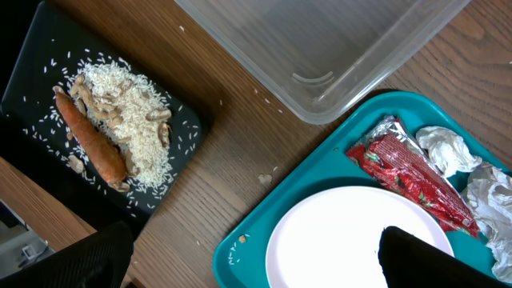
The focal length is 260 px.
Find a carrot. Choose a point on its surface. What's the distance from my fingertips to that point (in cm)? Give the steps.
Where the fingertips would meet: pixel (254, 236), depth ≈ 9.5 cm
Carrot: pixel (91, 140), depth ≈ 29.1 cm
Forward = object depth - fingertip depth = 29.1 - 9.5 = 19.6 cm
Right of the fingertips ≈ -18.6 cm
Down from the fingertips ≈ -3.8 cm
Distance = √(forward² + right² + down²) = √(19.6² + (-18.6)² + (-3.8)²) = 27.3 cm
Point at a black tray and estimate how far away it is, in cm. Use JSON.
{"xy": [33, 95], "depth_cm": 32.3}
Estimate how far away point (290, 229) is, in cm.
28.6
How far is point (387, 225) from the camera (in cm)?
26.9
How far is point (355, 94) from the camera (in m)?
0.162
